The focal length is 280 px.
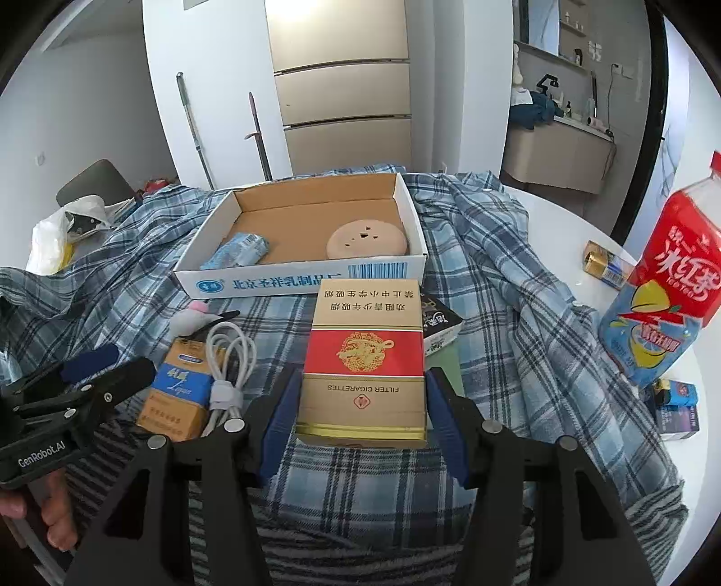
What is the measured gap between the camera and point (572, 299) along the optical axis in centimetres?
22.4

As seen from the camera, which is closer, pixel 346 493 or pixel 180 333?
pixel 346 493

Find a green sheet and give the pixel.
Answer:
(444, 365)

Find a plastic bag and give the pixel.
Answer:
(59,239)

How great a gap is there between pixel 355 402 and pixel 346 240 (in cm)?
19.6

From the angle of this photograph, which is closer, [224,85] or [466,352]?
[466,352]

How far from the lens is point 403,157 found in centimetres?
106.3

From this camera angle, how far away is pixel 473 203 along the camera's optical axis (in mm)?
278

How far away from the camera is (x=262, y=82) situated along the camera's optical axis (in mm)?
1115

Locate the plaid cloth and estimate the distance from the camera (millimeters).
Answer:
(518,325), 191 millimeters

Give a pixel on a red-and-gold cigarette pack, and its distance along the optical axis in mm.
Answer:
(365, 352), 125 mm

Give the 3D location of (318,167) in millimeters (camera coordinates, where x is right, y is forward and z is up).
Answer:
(-176, 1088, 577)

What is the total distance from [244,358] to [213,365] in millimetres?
25

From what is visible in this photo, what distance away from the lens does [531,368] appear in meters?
0.164

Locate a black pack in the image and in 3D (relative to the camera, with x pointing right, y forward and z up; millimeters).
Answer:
[440,322], at (56, 187, -15)

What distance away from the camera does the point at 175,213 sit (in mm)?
397

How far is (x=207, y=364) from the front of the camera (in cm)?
18.6

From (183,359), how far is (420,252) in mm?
217

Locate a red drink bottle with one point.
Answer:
[667,289]

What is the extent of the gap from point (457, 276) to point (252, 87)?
162.3cm

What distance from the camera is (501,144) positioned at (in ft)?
3.446

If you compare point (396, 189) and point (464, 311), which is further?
point (396, 189)

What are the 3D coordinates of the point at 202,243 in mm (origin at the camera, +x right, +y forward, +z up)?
(-181, 278, 66)
